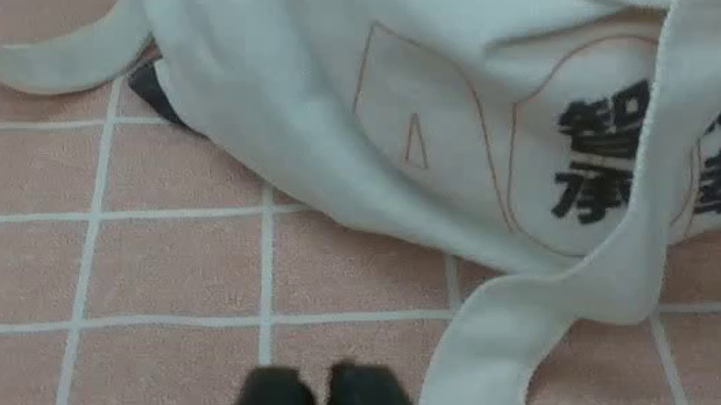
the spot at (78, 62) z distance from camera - 14.4 in
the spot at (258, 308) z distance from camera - 12.3 in
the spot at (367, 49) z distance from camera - 10.1 in
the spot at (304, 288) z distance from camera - 12.4 in
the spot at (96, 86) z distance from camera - 14.7 in
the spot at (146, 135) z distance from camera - 14.1 in
